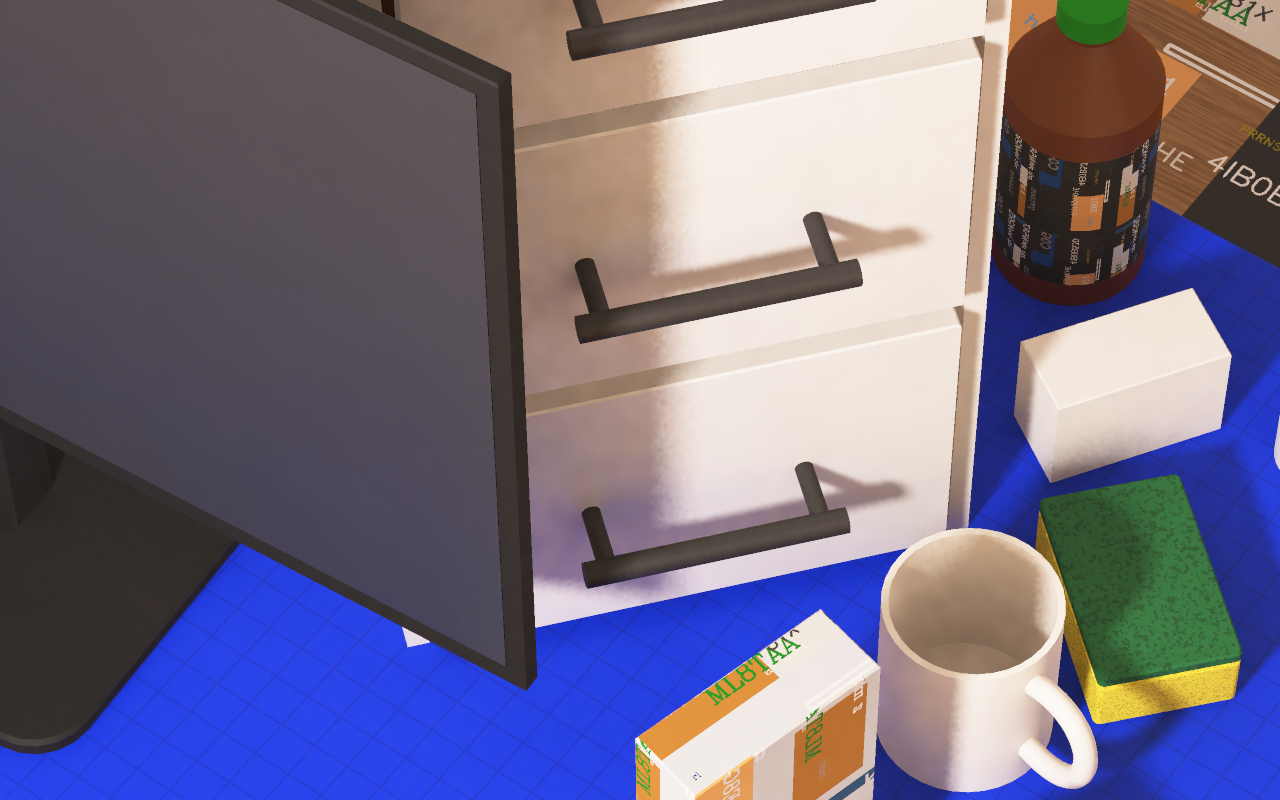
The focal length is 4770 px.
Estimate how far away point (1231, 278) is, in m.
2.131
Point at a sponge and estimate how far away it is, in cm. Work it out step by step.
Pixel: (1139, 599)
Endpoints: (1102, 487), (1175, 709)
Apparent size = √((1175 − 1102)² + (709 − 487)²) = 234 px
True size ≈ 10.1 cm
Distance = focal length × true size ÷ apparent size = 4770 × 10.1 ÷ 234 = 205.9 cm
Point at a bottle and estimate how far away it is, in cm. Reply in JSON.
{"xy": [1077, 154], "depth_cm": 203.9}
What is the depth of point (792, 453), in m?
1.954
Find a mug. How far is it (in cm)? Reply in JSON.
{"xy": [976, 630], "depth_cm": 200.2}
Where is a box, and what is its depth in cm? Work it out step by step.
Pixel: (1121, 384)
Endpoints: (1016, 418), (1228, 350)
Apparent size = √((1228 − 1016)² + (418 − 350)²) = 223 px
True size ≈ 9.8 cm
Distance = focal length × true size ÷ apparent size = 4770 × 9.8 ÷ 223 = 209.6 cm
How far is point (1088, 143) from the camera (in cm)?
203.3
